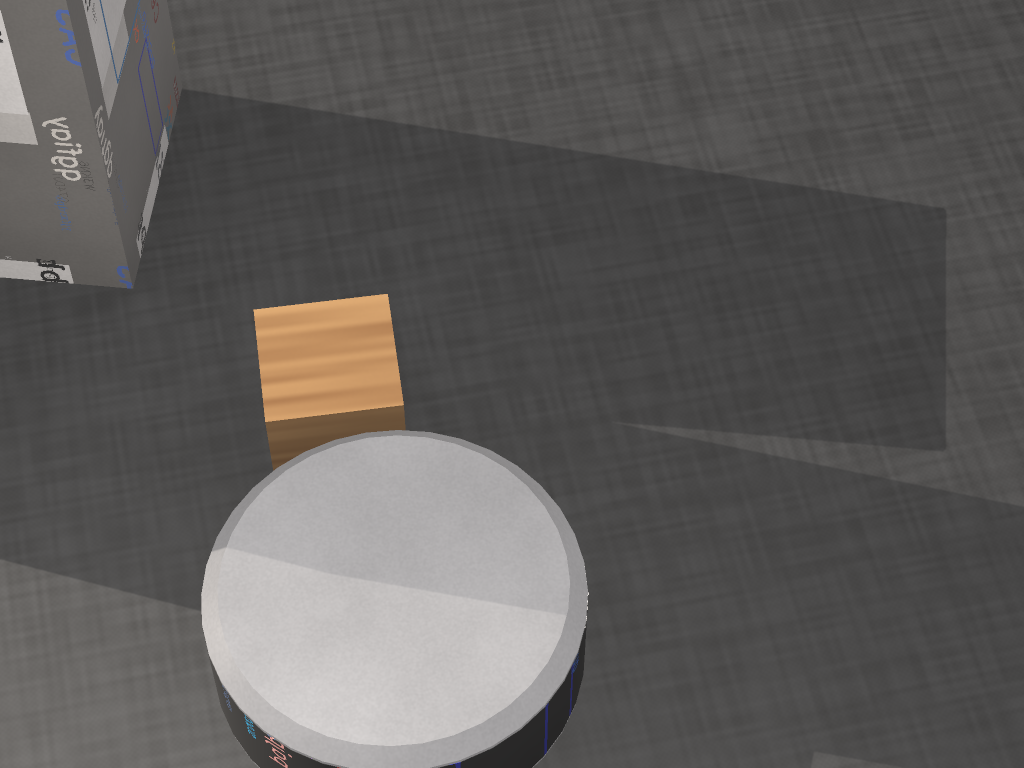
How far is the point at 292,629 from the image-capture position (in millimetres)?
497

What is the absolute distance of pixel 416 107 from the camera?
0.625 m

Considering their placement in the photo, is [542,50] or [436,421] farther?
[542,50]

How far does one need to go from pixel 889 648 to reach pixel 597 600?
2.70 inches

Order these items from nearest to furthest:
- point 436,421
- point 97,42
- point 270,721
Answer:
point 270,721 → point 97,42 → point 436,421

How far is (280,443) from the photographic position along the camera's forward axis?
539 millimetres

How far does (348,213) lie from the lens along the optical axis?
0.605 metres

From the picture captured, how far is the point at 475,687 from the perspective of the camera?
49.0 centimetres

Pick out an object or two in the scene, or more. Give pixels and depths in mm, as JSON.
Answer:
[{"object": "can", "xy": [396, 609], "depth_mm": 500}]

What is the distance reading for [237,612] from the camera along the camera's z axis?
0.500m

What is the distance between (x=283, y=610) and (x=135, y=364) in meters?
0.105

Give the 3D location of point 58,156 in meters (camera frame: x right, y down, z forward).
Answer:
(-0.108, -0.054, 0.548)

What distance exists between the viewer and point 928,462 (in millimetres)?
562

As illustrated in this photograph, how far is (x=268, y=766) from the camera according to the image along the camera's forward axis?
505 mm

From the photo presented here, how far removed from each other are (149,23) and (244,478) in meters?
0.119

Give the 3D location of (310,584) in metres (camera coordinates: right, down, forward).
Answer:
(-0.044, 0.044, 0.504)

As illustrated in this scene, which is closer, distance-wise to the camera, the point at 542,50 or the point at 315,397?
the point at 315,397

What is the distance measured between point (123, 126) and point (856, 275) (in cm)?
18.9
